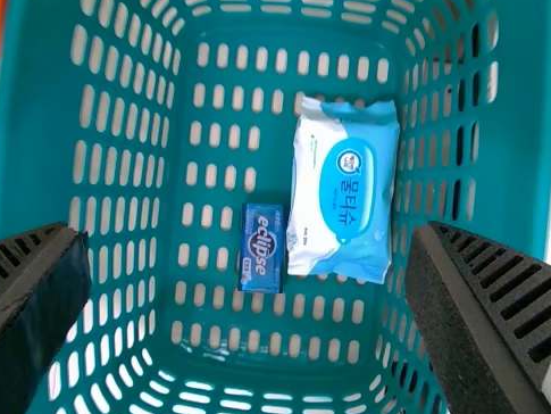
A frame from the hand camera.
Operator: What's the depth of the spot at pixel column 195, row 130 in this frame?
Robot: Close to 41 centimeters.
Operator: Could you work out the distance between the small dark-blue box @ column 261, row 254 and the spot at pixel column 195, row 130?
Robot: I get 13 centimeters.
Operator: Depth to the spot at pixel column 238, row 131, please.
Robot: About 40 centimeters.
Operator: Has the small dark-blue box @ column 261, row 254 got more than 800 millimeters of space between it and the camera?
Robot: Nope.
